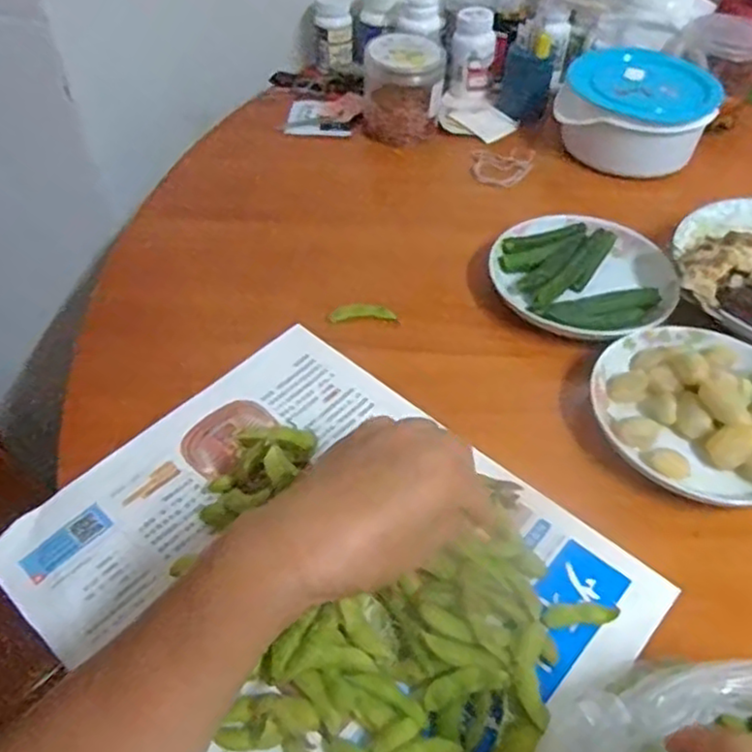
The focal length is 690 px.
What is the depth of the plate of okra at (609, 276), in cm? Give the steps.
Edges: (487, 264), (680, 292)
Actual span ≈ 16.7 cm
Span in pixels = sqrt((680 - 487)^2 + (292 - 264)^2) = 195 px
Distance = focal length * actual span / span in pixels = 690 * 16.7 / 195 = 59.1 cm
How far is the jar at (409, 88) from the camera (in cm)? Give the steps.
Edges: (404, 33), (404, 145)
Actual span ≈ 12.3 cm
Span in pixels = 145 - 33 = 112 px
Distance = focal length * actual span / span in pixels = 690 * 12.3 / 112 = 75.8 cm
